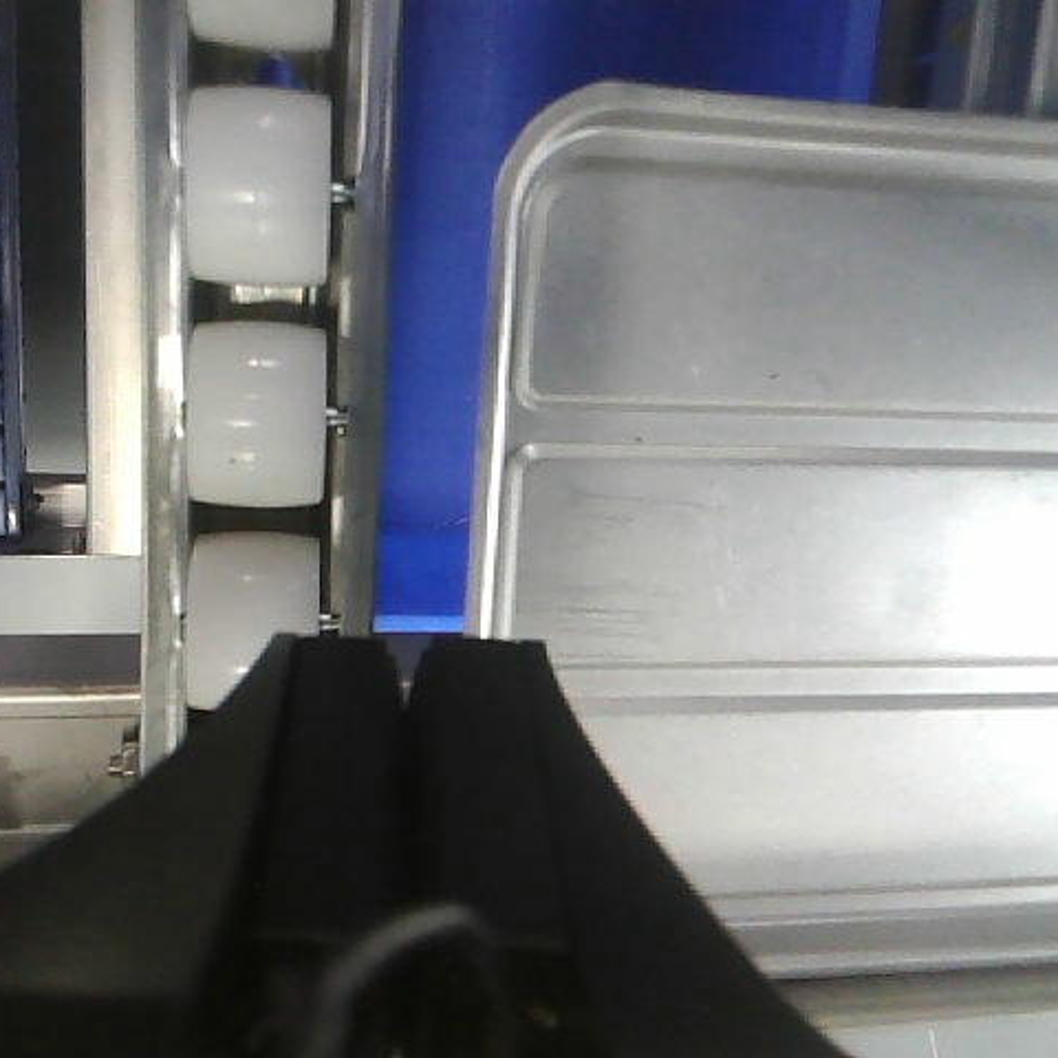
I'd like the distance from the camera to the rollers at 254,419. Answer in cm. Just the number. 17.8
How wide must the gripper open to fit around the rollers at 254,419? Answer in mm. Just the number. 22
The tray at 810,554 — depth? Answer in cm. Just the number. 18.1
